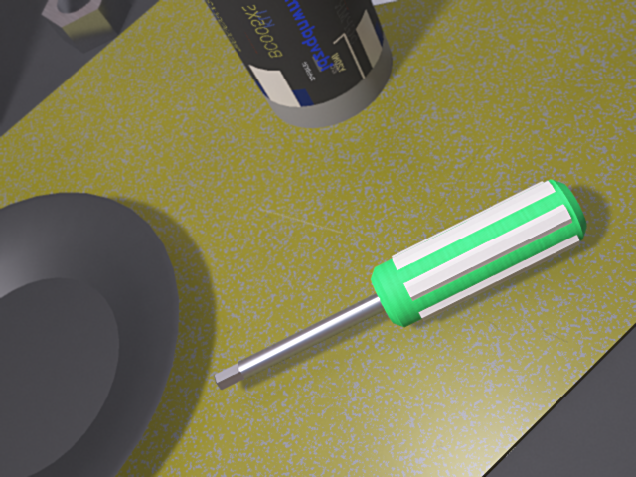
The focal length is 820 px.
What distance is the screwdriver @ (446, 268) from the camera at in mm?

The screwdriver @ (446, 268) has a depth from the camera of 274 millimeters.

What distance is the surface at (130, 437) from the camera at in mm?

The surface at (130, 437) has a depth from the camera of 290 millimeters.

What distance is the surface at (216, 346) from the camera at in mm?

The surface at (216, 346) has a depth from the camera of 320 millimeters.

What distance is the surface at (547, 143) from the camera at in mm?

The surface at (547, 143) has a depth from the camera of 314 millimeters.

